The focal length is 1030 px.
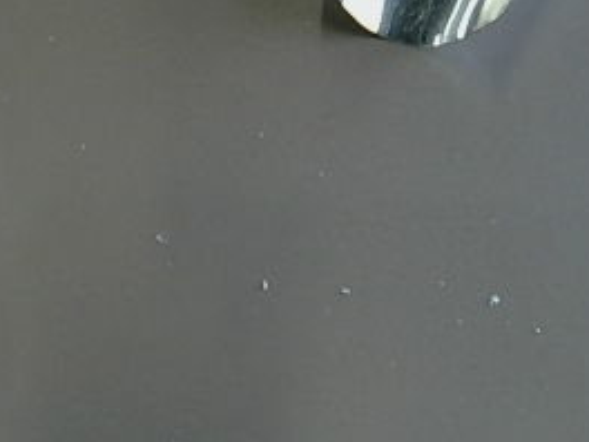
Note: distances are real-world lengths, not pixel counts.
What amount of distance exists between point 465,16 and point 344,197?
76mm

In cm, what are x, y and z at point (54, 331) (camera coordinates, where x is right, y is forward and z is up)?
(-8.9, 37.6, -4.1)

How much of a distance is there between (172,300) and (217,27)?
0.103 m

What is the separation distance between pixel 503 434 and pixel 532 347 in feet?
0.104

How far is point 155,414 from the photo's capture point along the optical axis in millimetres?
369

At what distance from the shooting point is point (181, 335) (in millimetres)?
372

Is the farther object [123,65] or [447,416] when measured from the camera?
[123,65]

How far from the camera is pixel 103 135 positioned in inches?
15.11

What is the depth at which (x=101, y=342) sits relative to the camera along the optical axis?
0.374 meters

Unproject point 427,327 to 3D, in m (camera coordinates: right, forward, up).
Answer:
(0.047, 0.366, -0.037)

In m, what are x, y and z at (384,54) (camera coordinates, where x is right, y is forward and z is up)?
(0.033, 0.379, 0.060)

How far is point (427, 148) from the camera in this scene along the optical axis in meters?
0.374

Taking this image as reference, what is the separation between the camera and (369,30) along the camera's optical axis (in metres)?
0.378

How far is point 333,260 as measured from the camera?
14.62 inches

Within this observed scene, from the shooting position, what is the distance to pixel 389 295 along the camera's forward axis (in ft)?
1.208

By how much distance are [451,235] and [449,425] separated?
66mm

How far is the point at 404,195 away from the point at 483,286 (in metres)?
0.042

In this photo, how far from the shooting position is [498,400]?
0.361 m

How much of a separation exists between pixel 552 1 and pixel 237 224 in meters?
0.138
